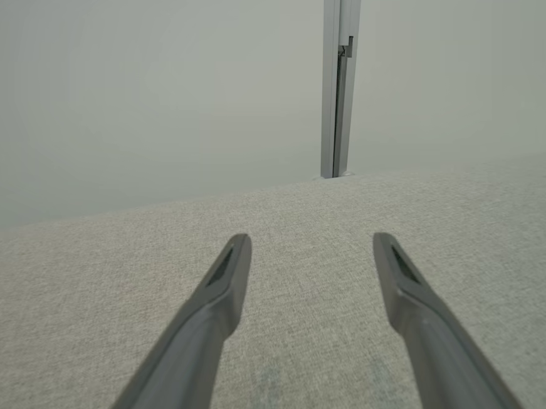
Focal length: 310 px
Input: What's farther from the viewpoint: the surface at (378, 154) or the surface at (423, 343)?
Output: the surface at (378, 154)
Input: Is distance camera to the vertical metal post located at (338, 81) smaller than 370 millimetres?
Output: no
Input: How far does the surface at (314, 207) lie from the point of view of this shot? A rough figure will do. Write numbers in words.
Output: two hundred seventy-four millimetres
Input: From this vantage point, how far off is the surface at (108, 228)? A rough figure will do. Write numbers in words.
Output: two hundred eighty-one millimetres
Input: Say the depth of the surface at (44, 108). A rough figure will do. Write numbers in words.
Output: four hundred forty-eight millimetres
